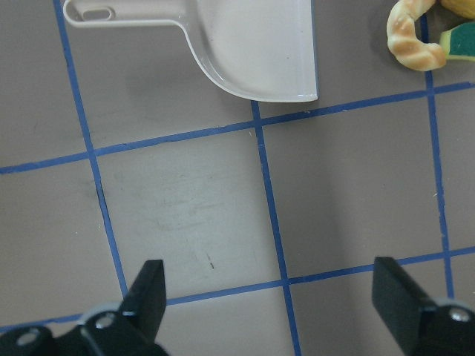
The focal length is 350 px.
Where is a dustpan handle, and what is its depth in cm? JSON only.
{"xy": [90, 14], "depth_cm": 38.4}
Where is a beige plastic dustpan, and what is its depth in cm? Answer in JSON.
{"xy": [253, 46], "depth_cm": 45.8}
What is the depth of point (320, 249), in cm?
50.3
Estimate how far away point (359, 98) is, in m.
0.472
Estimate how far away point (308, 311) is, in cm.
51.7
